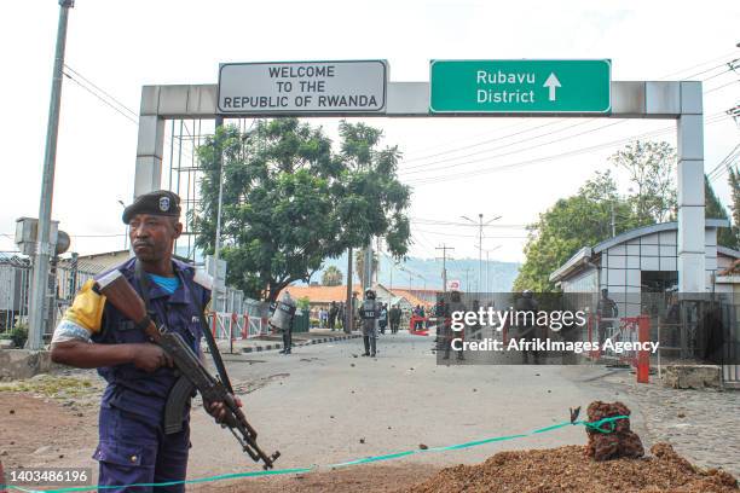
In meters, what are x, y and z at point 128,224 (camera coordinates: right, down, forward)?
(-1.03, -0.10, 3.11)

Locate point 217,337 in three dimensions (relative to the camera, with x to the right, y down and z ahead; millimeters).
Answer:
(-5074, 3028, 24188)

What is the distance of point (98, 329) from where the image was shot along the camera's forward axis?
2.84 meters

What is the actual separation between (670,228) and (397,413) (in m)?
15.2

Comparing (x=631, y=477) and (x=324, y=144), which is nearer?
(x=631, y=477)

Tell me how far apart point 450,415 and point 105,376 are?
6093 mm

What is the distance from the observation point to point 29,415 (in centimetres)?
782

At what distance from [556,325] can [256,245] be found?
15660 mm

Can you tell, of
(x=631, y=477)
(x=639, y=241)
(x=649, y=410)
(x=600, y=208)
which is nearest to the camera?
(x=631, y=477)

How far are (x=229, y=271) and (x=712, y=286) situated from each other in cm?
2152

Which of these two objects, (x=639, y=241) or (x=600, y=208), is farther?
(x=600, y=208)

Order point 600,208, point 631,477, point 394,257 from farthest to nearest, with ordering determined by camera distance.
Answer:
point 600,208 > point 394,257 > point 631,477

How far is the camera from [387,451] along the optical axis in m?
6.48

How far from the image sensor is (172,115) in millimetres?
13375

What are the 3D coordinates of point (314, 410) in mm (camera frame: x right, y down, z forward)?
(-664, 1977, 8797)

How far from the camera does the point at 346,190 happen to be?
3231 centimetres

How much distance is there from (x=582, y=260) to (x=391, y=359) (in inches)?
379

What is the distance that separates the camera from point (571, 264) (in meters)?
26.7

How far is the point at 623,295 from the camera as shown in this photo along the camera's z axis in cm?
1831

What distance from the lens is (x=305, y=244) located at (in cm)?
3067

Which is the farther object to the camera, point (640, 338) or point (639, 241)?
point (639, 241)

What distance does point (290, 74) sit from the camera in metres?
13.0

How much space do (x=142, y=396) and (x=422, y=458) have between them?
3.71 meters
